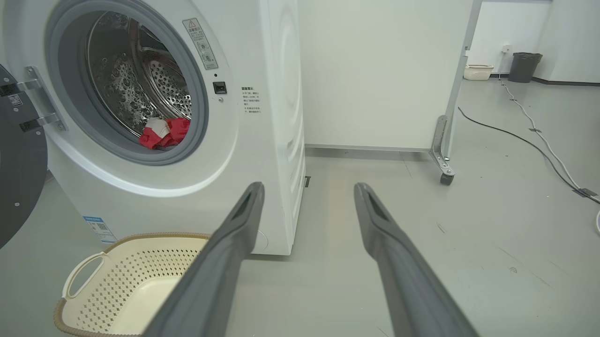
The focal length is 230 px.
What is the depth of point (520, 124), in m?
1.379
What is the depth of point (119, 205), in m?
0.566
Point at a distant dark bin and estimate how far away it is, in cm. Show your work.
Pixel: (524, 66)
Edge pixels: (511, 64), (535, 69)
Size in pixels = √((535 − 511)² + (69 − 64)²) = 25 px
Actual size ≈ 24.5 cm
Distance = focal length × actual size / size in pixels = 230 × 24.5 / 25 = 225.4 cm
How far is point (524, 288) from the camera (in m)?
0.522
